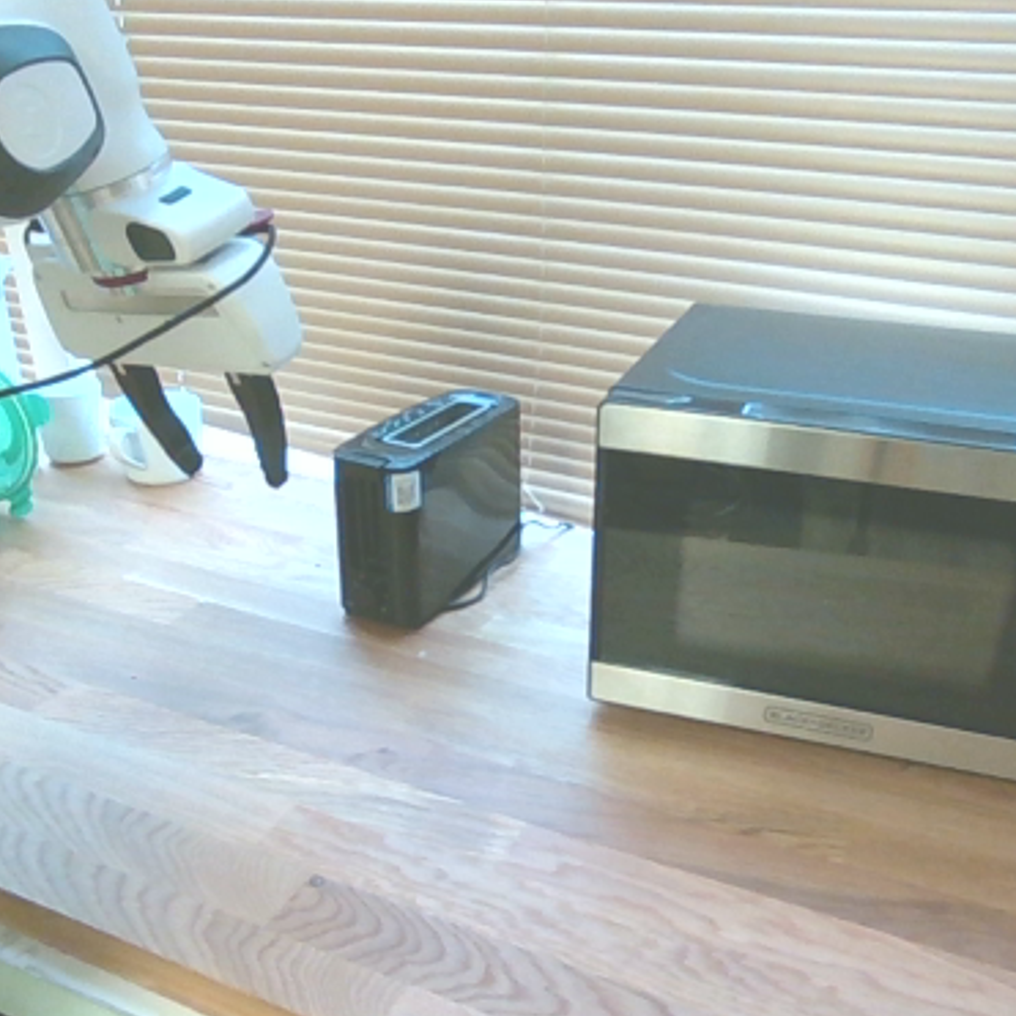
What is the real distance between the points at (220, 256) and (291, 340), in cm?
6.4
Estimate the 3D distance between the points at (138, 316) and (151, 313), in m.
0.014
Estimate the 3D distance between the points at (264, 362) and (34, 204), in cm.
15.2
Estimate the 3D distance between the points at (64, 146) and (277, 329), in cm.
15.0
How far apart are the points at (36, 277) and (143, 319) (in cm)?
9.1
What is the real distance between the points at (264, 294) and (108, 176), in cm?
10.3
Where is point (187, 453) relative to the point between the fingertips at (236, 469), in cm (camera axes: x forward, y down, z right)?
0.9, -1.3, -3.9
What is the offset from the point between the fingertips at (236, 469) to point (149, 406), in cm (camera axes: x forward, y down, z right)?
-2.0, -4.1, -5.6
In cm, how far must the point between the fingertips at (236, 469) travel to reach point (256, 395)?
9.2
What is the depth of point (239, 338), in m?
0.662
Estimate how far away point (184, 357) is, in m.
0.699
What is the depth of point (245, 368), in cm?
68.1
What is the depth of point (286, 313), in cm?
66.6
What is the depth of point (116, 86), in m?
0.602
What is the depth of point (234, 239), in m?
0.647
